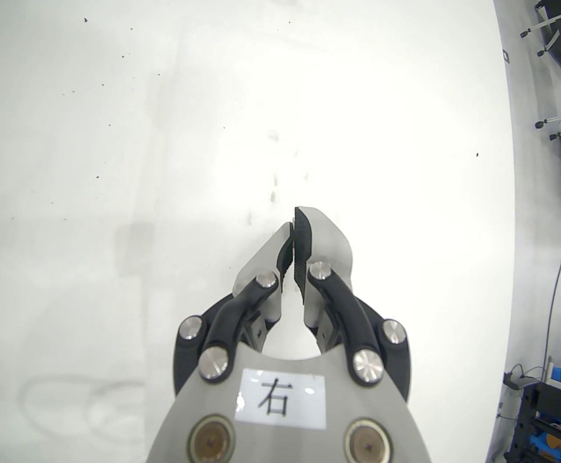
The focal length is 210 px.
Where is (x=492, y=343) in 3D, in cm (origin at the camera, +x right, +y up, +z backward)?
(26.6, -15.7, -24.4)

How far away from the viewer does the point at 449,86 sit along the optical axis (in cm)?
24.1

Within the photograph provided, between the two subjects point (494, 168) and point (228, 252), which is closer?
point (228, 252)

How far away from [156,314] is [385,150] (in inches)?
9.54

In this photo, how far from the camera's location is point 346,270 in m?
0.088

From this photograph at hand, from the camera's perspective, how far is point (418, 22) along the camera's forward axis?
234 mm

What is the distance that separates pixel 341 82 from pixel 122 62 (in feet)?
0.604

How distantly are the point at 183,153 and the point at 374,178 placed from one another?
0.168 metres

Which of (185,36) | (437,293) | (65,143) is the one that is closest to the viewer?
(65,143)

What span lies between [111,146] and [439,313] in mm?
336

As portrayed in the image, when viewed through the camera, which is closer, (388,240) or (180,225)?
(180,225)

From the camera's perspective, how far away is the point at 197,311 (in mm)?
151

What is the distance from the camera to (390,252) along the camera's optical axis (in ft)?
0.662

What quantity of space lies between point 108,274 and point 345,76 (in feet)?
0.847

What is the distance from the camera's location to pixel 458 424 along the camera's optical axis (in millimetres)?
223

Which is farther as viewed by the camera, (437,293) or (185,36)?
(437,293)

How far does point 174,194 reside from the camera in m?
0.150

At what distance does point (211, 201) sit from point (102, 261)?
85mm

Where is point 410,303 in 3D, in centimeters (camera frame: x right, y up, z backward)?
(12.7, -8.4, -20.6)

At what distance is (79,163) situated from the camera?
0.134 metres

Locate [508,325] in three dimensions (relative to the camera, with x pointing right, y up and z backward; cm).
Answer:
(30.3, -14.2, -25.7)

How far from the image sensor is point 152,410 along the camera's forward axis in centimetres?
13.7

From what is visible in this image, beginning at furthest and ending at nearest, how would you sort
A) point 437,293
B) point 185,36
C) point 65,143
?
point 437,293 → point 185,36 → point 65,143
